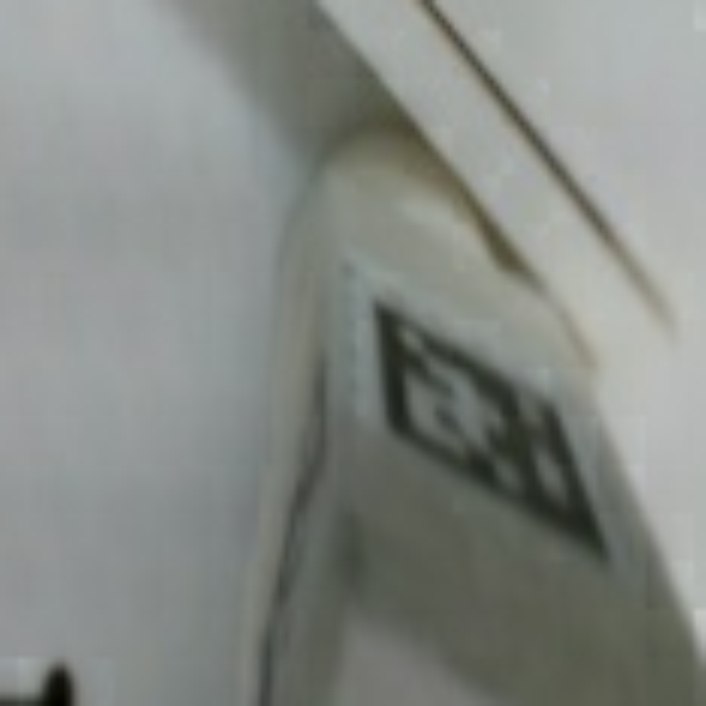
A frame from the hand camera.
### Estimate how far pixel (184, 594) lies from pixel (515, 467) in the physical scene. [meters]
0.082 meters

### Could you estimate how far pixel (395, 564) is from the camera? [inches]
2.6 inches

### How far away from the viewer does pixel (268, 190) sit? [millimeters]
144 millimeters

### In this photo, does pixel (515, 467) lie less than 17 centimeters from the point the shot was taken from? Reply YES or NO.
YES

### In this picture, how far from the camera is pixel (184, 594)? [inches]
6.1 inches

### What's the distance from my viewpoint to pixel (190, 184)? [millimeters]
143 millimeters

